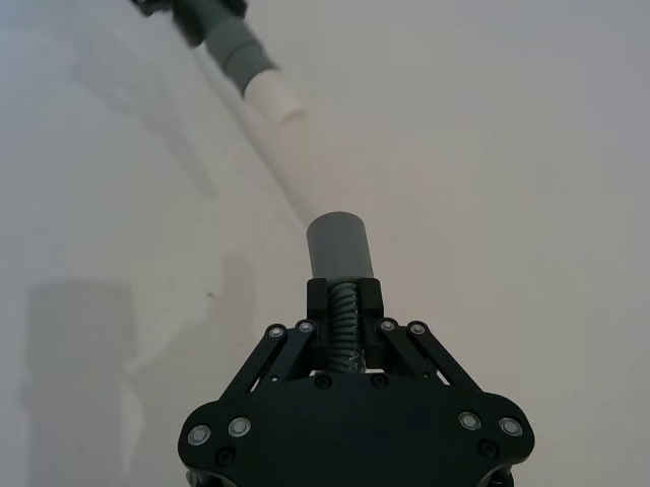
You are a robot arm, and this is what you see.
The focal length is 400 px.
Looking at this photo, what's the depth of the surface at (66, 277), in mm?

Roughly 218 mm.

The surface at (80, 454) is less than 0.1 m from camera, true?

no

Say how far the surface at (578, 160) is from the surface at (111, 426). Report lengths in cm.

Just about 43.1 cm.

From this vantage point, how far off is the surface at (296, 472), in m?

It's roughly 0.090 m from the lens.

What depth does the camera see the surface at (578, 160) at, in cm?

Depth: 38.1 cm.

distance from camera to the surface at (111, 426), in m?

Roughly 0.196 m from the viewpoint.

